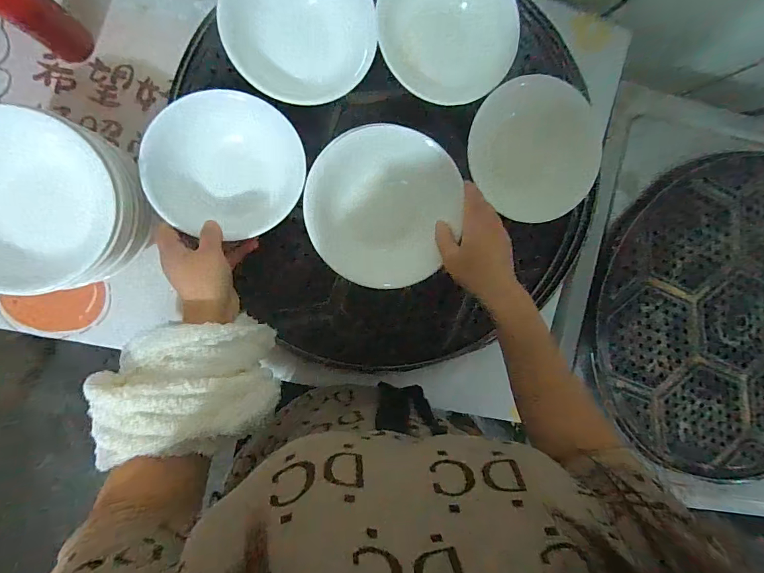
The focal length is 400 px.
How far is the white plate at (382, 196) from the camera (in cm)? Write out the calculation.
Edges: (380, 123), (380, 290)
Physical size: about 18.3 cm
Apparent size = 290 - 123 = 167 px
Depth = focal length * physical size / apparent size = 400 * 18.3 / 167 = 43.8 cm
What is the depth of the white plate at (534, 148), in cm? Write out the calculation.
Edges: (534, 74), (534, 223)
Physical size: about 18.7 cm
Apparent size = 223 - 74 = 149 px
Depth = focal length * physical size / apparent size = 400 * 18.7 / 149 = 50.2 cm
